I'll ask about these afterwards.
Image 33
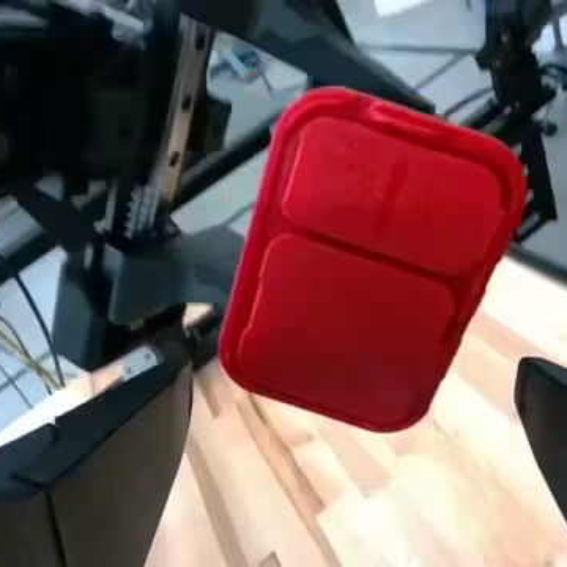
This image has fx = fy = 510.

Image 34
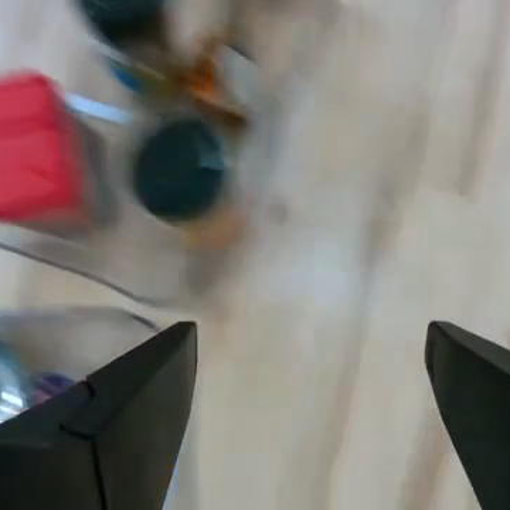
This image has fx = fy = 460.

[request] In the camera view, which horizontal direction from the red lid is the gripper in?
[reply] right
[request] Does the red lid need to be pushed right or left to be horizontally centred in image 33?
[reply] left
